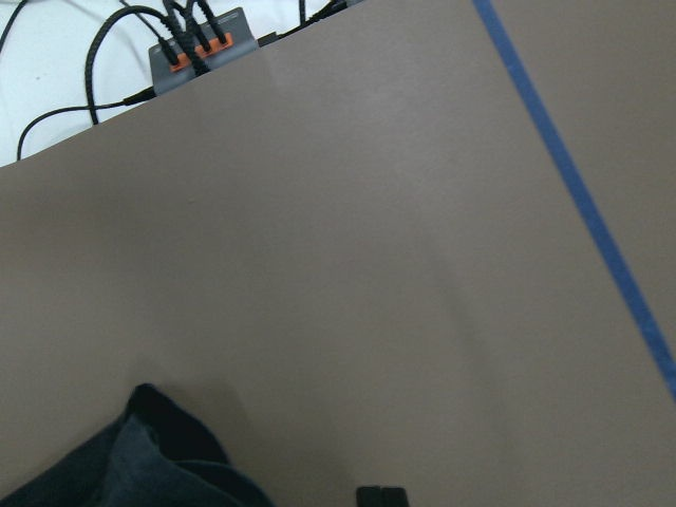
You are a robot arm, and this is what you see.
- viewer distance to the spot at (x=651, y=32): 293 mm
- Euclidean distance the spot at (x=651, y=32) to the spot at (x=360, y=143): 187 mm
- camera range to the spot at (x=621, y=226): 275 mm
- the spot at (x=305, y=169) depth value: 306 mm
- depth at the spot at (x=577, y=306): 270 mm
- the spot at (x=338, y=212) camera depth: 298 mm
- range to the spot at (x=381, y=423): 271 mm
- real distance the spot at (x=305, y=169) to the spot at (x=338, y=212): 35 mm
